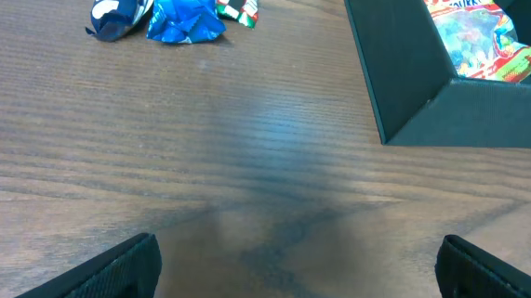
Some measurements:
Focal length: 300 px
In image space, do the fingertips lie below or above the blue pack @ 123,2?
Below.
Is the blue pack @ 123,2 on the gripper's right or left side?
Left.
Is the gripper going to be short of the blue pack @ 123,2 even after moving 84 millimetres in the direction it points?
Yes.
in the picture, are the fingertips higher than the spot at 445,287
Yes.
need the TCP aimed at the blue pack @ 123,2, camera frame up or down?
Up.
